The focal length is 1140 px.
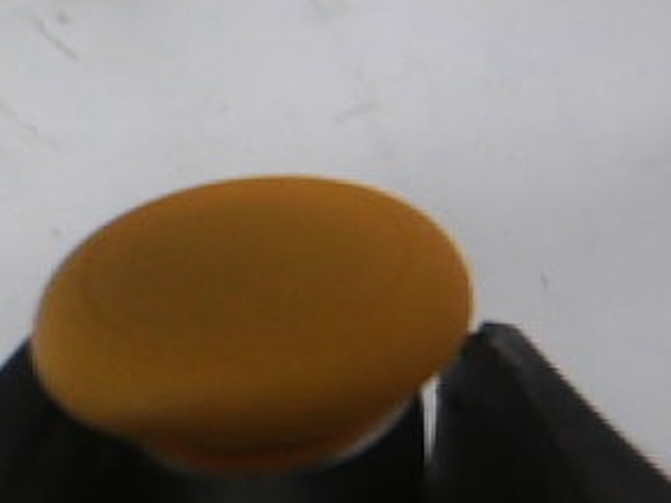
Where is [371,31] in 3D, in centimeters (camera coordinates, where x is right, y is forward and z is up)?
(0.7, 23.0, 4.5)

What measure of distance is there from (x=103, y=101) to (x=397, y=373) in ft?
0.459

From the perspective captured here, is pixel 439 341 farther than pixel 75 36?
No

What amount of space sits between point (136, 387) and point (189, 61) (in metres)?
0.140

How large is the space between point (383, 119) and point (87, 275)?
131 mm

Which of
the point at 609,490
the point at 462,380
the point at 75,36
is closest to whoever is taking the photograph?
the point at 609,490

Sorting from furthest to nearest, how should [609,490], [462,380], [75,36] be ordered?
[75,36] → [462,380] → [609,490]

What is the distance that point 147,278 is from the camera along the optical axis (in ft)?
0.346

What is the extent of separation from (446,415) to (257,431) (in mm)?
27

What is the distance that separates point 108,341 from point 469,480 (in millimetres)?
35

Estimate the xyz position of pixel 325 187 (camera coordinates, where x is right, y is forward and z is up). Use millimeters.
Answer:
(-1, 117, 7)

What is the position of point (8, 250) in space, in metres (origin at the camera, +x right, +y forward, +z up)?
(-0.063, 0.221, 0.000)

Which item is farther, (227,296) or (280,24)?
(280,24)

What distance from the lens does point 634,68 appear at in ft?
0.768

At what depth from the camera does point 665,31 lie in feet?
0.771

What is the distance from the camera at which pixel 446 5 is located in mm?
231

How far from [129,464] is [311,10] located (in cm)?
14.4

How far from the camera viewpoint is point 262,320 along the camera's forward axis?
0.101 meters

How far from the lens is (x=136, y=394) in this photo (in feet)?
0.312

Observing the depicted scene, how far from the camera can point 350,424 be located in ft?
0.321

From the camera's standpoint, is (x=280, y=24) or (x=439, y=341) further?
(x=280, y=24)

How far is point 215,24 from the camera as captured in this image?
0.744 ft

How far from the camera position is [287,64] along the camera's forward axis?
0.748 ft
